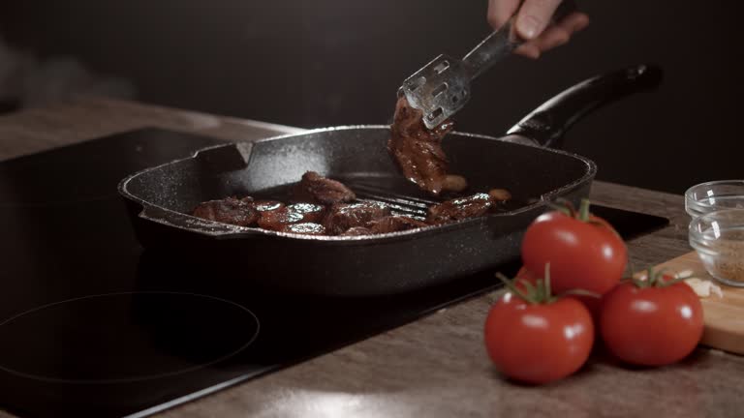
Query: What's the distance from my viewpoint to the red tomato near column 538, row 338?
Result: approximately 84.6 cm
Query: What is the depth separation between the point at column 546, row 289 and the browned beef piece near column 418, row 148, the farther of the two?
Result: approximately 31.0 cm
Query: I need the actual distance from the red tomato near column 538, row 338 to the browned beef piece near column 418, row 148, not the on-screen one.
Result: approximately 34.4 cm
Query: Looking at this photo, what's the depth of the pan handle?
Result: approximately 121.6 cm
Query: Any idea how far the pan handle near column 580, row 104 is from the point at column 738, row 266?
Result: approximately 29.6 cm
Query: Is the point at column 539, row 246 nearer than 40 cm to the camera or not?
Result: nope
